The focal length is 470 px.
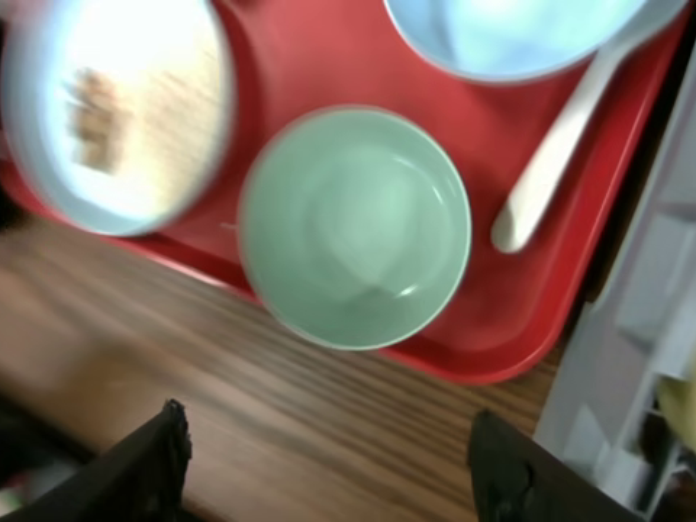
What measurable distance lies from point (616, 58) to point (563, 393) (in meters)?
0.16

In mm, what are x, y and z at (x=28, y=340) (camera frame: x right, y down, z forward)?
(-269, 66, 381)

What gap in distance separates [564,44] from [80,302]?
0.37 m

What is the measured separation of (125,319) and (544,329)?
0.939 feet

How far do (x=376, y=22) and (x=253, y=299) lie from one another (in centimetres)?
17.8

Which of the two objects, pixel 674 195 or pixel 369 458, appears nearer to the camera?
pixel 674 195

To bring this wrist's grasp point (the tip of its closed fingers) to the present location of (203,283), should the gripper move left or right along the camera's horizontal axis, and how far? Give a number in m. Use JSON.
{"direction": "left", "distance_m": 0.095}

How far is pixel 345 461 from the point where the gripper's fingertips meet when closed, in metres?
0.23

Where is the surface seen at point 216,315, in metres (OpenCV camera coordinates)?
(-0.090, 0.037, 0.320)

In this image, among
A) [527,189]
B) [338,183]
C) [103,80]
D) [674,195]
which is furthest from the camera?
[103,80]

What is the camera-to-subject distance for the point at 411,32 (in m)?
0.23

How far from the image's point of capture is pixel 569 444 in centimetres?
21.7

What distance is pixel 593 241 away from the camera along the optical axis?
0.745ft

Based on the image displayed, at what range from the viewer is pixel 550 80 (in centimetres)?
24.4

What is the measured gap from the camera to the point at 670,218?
179mm

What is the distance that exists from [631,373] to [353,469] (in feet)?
0.62

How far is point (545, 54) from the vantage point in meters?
0.23

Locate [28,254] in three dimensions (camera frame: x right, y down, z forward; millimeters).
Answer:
(-262, -5, 371)

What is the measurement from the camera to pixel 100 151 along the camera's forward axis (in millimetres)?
325

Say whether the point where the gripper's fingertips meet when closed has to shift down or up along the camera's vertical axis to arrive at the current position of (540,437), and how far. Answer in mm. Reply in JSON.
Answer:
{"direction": "down", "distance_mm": 59}

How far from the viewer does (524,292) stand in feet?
0.84

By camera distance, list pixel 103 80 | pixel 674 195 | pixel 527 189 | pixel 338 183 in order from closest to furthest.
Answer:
pixel 674 195 → pixel 527 189 → pixel 338 183 → pixel 103 80

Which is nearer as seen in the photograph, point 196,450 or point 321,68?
point 321,68

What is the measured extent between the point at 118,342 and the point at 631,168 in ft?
1.15

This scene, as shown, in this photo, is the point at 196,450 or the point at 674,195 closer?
the point at 674,195

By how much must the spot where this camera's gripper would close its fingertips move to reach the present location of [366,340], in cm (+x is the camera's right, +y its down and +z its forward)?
(1.3, 0.6, 14.7)

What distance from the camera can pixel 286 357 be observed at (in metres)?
0.31
